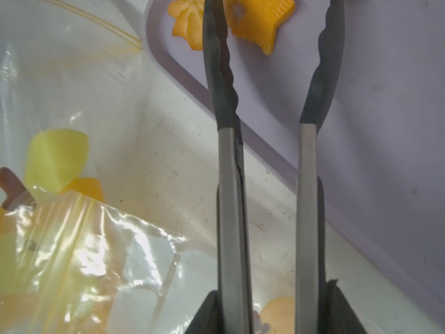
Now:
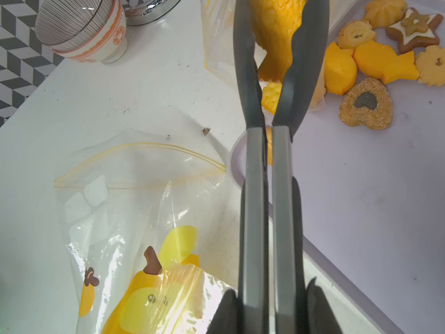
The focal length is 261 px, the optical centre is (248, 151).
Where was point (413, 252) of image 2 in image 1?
[413, 156]
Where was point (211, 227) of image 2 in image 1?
[124, 135]
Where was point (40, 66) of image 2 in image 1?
out of view
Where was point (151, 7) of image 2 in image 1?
out of view
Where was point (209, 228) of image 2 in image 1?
[120, 138]
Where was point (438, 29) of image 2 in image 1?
out of view
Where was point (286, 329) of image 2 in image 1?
on the gripper
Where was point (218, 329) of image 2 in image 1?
on the gripper
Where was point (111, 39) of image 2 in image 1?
out of view
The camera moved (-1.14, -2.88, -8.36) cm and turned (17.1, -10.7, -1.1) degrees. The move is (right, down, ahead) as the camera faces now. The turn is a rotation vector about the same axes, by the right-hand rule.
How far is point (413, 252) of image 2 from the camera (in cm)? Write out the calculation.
In image 1: (413, 156)
Lens distortion: small, but non-square pixels can throw off triangulation
Depth ≈ 20.4 cm
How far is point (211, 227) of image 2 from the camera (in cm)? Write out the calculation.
In image 1: (124, 135)
Lens distortion: small, but non-square pixels can throw off triangulation
Depth ≈ 25.7 cm
